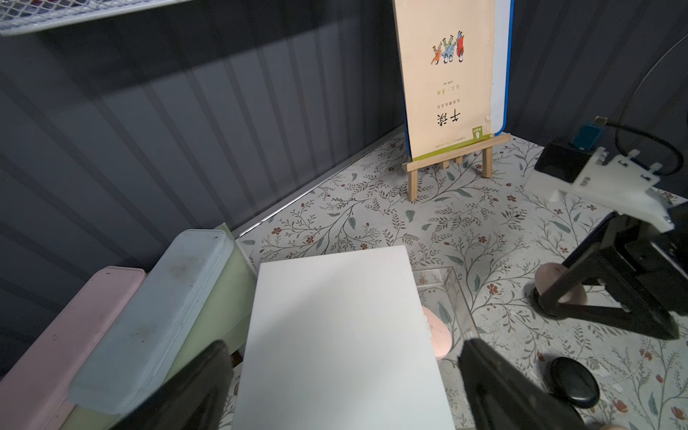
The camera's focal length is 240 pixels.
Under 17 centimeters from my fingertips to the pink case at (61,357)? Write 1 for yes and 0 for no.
0
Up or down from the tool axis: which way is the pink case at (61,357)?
down
